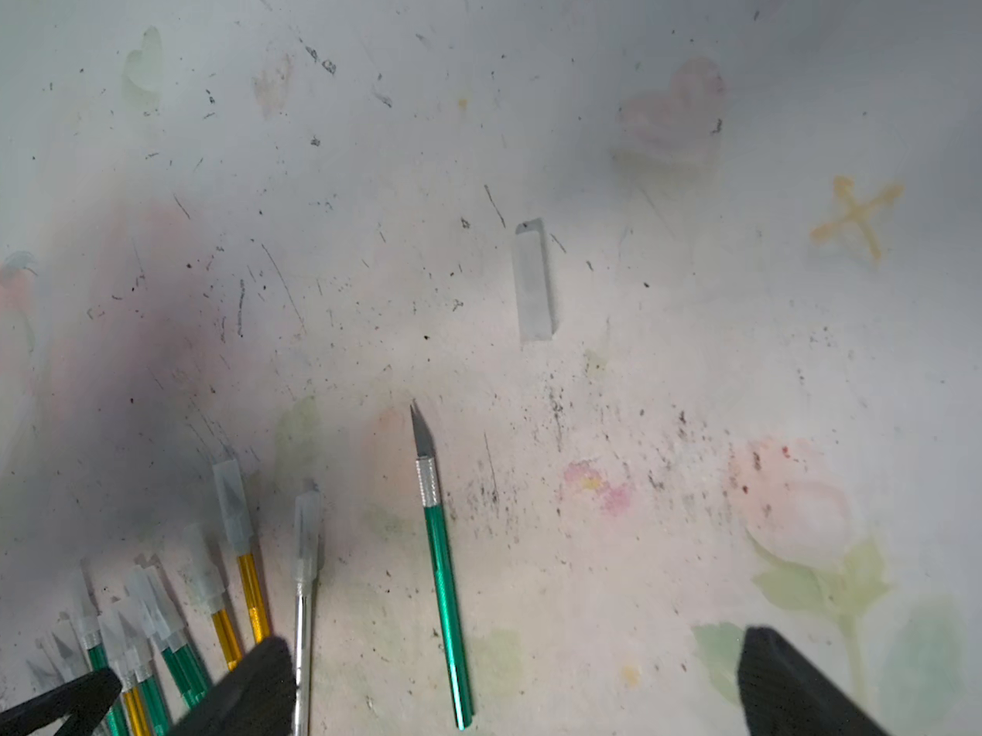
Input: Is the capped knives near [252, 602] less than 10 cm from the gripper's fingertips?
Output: nope
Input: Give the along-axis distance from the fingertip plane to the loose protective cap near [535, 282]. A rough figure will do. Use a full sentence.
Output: Only counting the approach direction, the loose protective cap near [535, 282] is forward of the fingertip plane by 5 in.
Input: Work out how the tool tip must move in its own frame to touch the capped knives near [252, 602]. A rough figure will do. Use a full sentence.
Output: It's 6 in to the left, 6 in down and 5 in forward.
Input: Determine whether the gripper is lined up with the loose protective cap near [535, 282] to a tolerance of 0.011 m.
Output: nope
